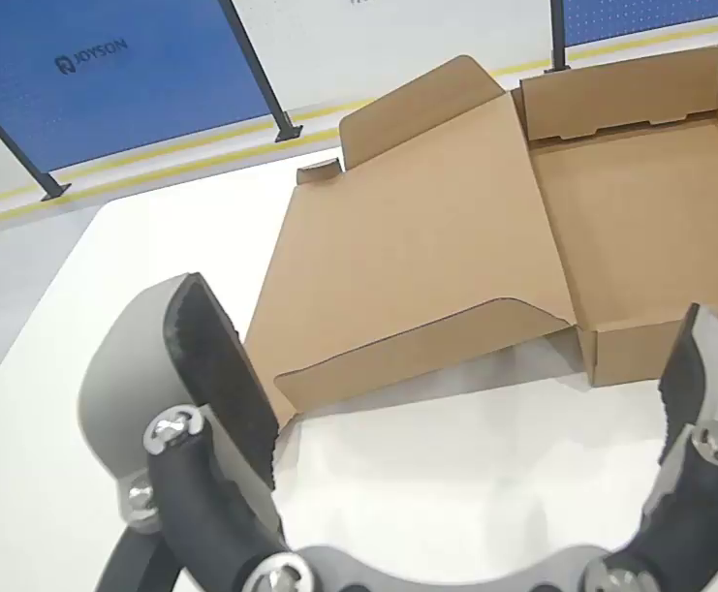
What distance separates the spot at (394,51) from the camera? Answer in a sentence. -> The spot at (394,51) sits about 227.1 cm away.
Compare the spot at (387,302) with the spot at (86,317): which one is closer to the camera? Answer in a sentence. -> The spot at (387,302) is closer.
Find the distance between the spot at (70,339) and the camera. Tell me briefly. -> Depth: 51.1 cm.
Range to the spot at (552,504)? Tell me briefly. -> 25.5 cm.
